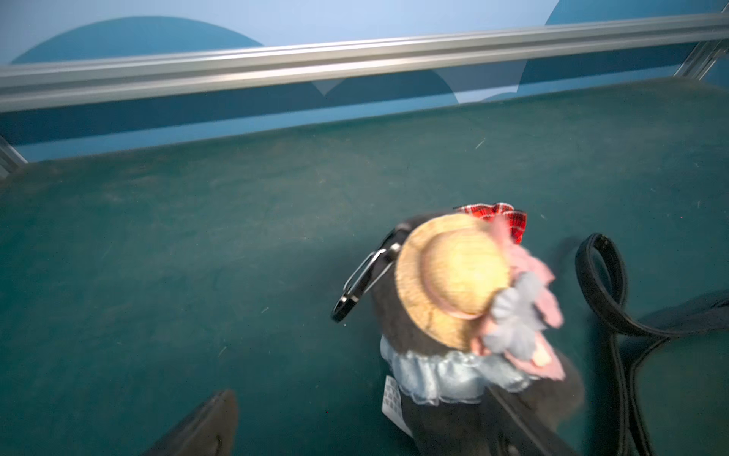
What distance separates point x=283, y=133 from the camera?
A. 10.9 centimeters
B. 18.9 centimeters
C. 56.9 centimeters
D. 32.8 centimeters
D
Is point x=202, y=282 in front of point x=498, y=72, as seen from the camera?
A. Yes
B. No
A
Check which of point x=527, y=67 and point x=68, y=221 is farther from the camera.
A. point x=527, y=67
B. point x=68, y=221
A
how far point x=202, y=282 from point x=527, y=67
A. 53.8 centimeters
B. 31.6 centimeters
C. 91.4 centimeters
A
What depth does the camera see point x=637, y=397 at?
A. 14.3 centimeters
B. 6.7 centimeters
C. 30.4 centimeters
A
